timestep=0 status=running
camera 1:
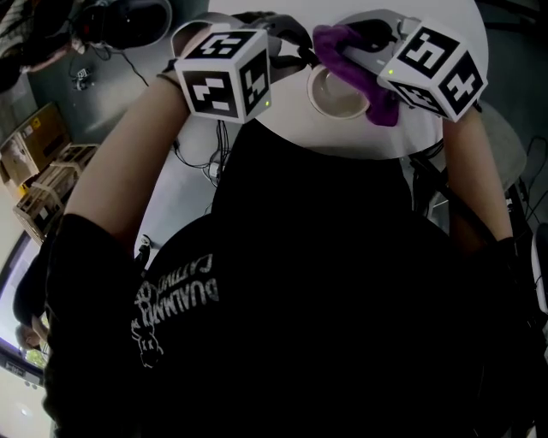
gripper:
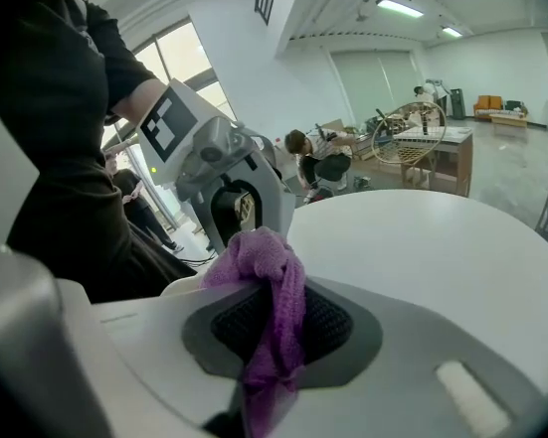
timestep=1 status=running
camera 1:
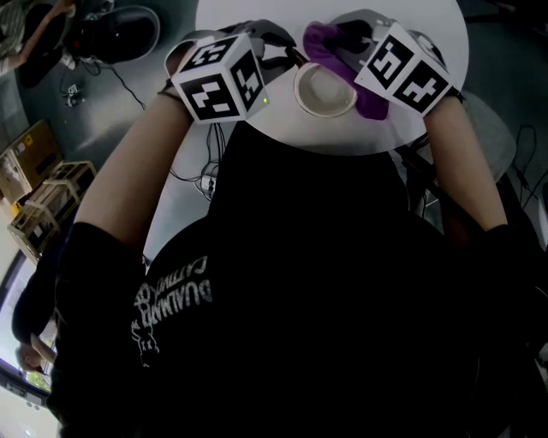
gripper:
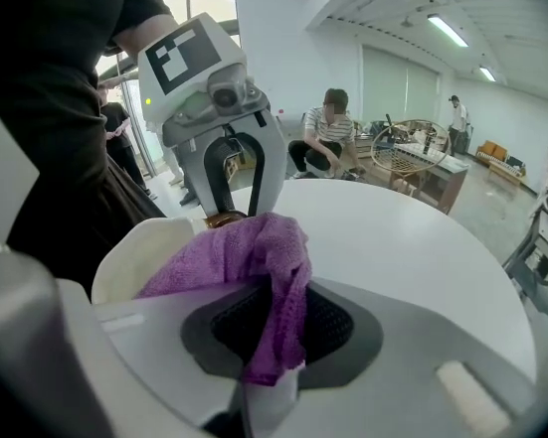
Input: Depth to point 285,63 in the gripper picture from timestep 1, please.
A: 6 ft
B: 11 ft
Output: A
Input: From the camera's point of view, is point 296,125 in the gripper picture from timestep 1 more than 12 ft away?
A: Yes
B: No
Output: B
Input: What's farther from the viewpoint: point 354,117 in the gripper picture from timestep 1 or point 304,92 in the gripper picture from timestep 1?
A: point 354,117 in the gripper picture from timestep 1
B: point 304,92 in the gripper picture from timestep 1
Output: A
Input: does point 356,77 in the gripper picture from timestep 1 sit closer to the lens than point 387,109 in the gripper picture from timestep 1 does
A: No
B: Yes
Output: B
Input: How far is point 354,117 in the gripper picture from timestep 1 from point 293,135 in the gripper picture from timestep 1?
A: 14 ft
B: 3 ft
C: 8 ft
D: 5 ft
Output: D
